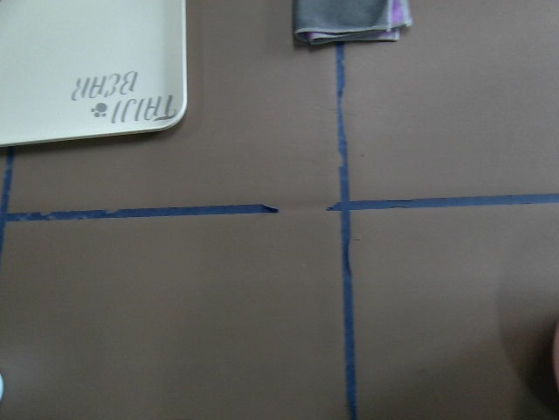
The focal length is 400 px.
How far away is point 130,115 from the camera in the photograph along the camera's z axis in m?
0.48

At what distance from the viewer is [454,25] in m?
0.48

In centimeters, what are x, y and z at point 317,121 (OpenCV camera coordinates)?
(4.3, -10.1, 46.7)

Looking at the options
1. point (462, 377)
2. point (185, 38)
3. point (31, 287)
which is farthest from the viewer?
point (185, 38)

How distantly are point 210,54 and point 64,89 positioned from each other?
18.6 centimetres

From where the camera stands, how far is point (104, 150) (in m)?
0.48

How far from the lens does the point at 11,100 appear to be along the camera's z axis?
50.2cm

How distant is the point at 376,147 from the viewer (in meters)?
0.46

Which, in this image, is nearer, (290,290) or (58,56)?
(290,290)

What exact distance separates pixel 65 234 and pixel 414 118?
0.42 metres

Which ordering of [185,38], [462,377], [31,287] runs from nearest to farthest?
1. [462,377]
2. [31,287]
3. [185,38]

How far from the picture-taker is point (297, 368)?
0.41 metres

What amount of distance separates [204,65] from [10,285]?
33.8 cm

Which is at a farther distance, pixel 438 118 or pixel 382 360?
pixel 438 118

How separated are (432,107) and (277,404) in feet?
1.19

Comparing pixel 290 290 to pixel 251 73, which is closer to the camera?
pixel 290 290

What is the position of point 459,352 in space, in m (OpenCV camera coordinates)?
(0.179, 0.143, 0.403)

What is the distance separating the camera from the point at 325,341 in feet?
1.36

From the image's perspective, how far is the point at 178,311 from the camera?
432 millimetres

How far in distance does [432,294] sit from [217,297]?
226mm

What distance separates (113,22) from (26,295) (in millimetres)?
348

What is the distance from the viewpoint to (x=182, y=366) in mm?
420

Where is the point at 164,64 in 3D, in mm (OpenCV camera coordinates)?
(-143, -177, 497)
